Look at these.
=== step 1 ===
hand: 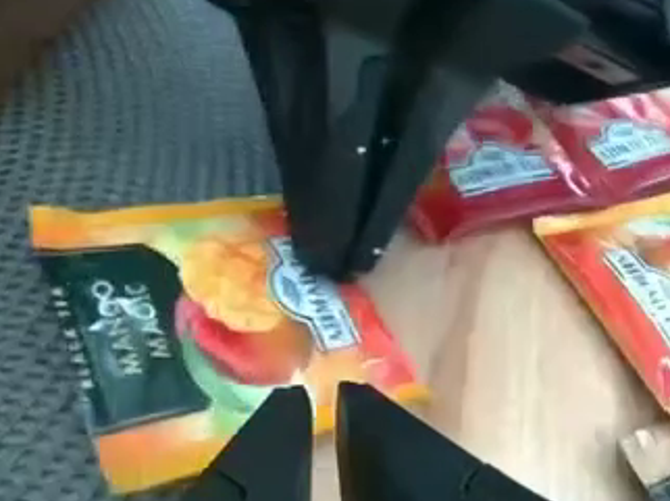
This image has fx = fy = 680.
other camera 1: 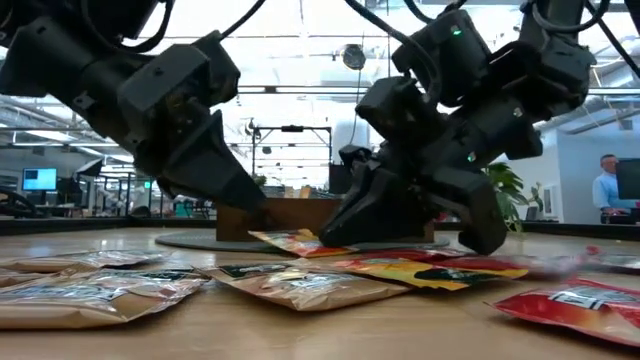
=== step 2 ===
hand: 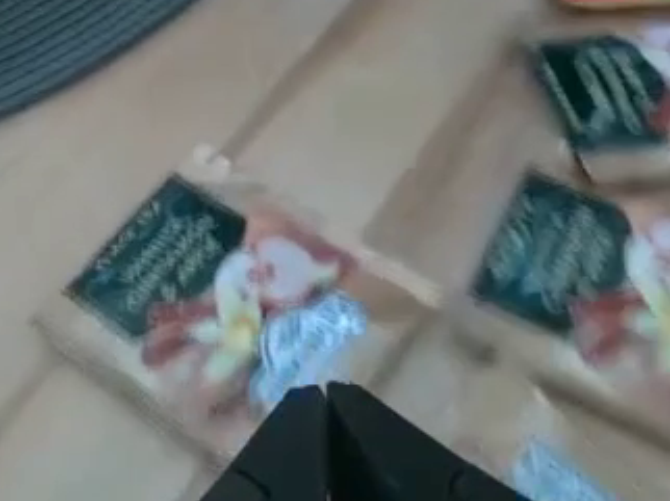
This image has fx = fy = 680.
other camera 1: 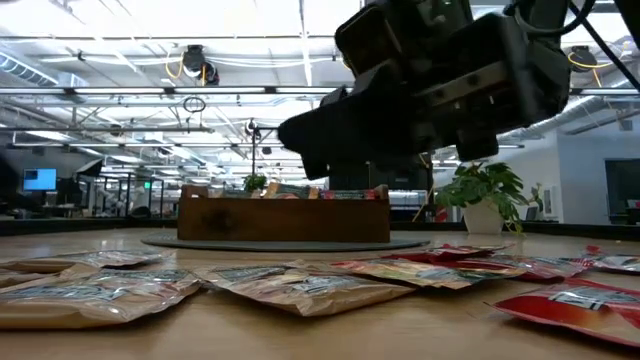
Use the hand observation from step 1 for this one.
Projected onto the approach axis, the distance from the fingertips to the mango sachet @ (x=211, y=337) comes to 0.034 meters.
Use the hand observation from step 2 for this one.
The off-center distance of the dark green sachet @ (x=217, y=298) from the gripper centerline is 0.019 meters left.
